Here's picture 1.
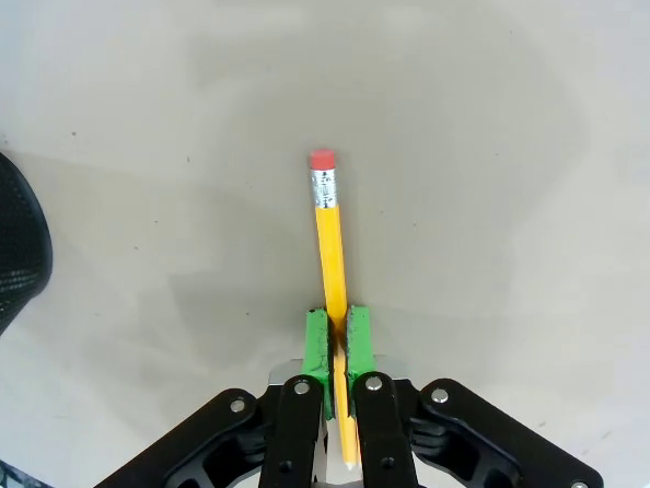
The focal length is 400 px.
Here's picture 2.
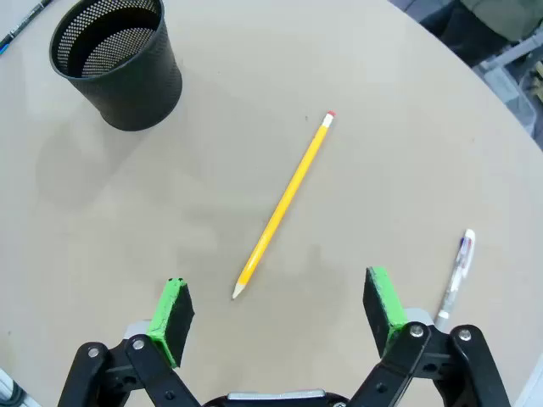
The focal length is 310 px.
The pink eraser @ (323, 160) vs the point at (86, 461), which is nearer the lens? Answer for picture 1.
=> pink eraser @ (323, 160)
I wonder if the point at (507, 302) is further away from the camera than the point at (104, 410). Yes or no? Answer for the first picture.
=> no
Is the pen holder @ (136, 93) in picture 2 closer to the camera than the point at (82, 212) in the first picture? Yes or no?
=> no
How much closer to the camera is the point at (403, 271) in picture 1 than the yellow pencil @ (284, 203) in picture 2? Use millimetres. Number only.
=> 111
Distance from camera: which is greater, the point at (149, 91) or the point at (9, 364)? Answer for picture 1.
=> point at (9, 364)
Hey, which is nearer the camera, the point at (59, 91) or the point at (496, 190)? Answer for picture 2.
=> point at (59, 91)
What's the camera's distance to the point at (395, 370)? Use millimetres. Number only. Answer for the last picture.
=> 72
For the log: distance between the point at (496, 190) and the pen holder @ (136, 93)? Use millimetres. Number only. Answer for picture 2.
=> 377
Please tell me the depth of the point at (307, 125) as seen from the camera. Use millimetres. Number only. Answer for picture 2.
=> 264
